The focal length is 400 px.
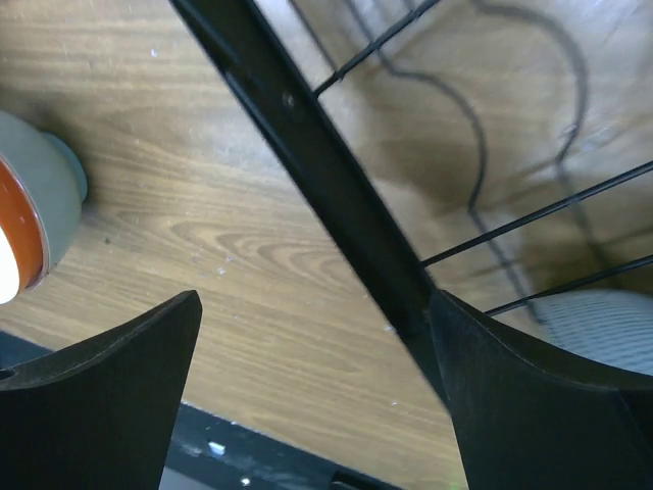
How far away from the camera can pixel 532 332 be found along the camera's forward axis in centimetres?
21.2

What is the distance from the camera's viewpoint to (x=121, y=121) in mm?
238

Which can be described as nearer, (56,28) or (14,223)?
(14,223)

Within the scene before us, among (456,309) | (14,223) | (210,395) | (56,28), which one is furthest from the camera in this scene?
(210,395)

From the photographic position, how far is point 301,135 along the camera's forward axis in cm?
12.5

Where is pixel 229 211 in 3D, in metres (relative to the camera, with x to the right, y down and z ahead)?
(-0.061, -0.021, 0.242)

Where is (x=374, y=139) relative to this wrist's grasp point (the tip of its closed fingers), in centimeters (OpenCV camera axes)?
(2.8, -7.1, 4.3)

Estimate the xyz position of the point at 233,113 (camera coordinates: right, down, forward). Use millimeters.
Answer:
(-51, -70, 211)

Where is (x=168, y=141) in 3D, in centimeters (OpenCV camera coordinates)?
(-9.4, -6.2, 23.3)

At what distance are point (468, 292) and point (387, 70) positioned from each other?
0.390ft

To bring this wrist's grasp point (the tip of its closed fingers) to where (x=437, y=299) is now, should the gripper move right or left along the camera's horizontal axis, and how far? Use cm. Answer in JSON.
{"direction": "right", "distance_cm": 4.4}

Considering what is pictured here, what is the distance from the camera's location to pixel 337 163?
13.2cm

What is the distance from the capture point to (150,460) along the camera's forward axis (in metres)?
0.107

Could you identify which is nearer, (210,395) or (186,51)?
(186,51)

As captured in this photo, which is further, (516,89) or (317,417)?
(317,417)

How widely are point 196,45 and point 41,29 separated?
0.104m

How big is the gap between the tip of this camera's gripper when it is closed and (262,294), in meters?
0.123

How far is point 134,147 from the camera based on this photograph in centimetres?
24.4

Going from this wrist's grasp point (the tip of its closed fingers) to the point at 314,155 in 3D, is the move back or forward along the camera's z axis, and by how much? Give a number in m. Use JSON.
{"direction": "back", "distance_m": 0.022}

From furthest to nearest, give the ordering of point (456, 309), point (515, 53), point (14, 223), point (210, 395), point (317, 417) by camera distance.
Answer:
point (210, 395) > point (317, 417) > point (14, 223) > point (515, 53) > point (456, 309)

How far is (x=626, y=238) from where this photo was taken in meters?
0.174

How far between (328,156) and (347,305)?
133mm

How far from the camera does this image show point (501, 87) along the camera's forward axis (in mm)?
164

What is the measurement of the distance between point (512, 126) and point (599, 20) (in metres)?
0.044

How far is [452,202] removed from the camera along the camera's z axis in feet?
0.635

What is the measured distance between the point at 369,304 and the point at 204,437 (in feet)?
0.822
